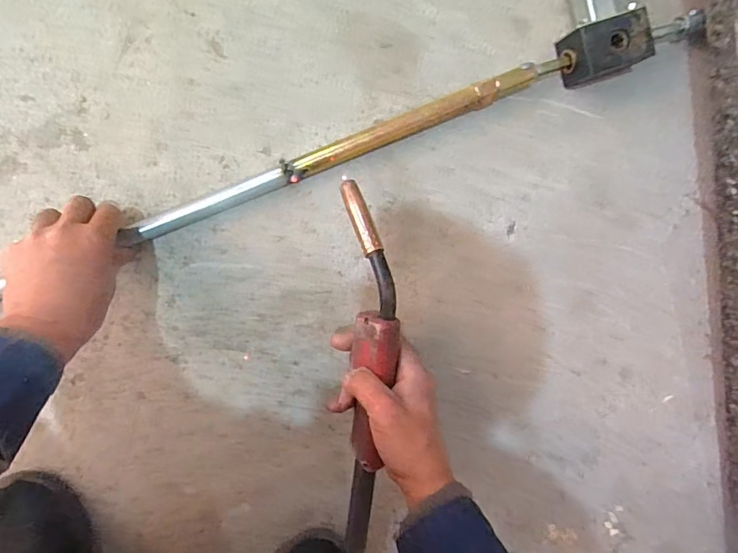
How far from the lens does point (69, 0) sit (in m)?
0.399

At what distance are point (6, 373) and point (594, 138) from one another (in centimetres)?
55.4

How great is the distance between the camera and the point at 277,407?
0.490 metres

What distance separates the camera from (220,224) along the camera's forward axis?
1.494 feet

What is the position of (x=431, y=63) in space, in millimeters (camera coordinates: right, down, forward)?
(60, -211, 466)

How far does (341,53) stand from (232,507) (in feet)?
1.612

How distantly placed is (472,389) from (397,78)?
1.116 feet

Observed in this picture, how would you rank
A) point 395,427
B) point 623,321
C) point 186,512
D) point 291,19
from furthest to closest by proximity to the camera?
point 623,321 → point 186,512 → point 291,19 → point 395,427

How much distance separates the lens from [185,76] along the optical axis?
16.91 inches

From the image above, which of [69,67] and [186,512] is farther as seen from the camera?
[186,512]

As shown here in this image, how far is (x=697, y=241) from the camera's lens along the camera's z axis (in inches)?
21.29

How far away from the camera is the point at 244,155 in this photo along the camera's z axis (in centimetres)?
45.0

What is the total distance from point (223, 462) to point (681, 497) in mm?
544

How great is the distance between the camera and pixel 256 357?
47.8 centimetres

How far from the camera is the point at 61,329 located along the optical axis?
323 mm

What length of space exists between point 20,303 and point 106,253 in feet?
0.234

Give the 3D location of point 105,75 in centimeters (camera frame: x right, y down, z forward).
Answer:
(-25.1, -19.2, 41.4)

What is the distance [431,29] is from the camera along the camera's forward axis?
462 mm

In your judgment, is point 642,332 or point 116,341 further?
point 642,332

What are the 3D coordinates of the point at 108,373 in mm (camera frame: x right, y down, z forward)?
(-272, 101, 455)

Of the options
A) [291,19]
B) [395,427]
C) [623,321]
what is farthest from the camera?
[623,321]

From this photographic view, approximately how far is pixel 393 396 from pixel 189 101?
0.337 meters

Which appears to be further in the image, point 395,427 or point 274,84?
point 274,84
